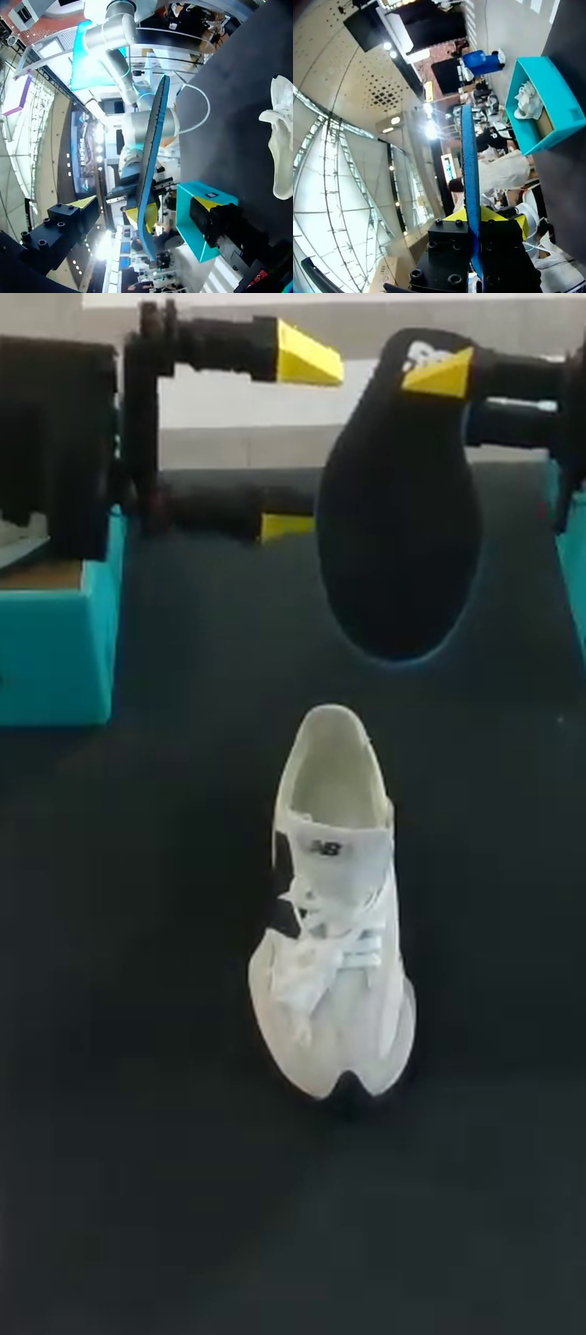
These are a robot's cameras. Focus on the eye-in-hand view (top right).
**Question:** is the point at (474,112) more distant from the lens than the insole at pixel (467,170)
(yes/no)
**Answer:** yes

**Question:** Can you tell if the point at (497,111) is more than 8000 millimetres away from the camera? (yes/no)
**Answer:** no

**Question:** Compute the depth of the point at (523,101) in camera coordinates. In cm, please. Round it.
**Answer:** 51 centimetres

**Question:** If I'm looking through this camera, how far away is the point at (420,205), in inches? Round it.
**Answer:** 261 inches

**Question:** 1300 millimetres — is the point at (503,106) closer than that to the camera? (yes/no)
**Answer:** no

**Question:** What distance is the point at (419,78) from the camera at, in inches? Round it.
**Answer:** 277 inches

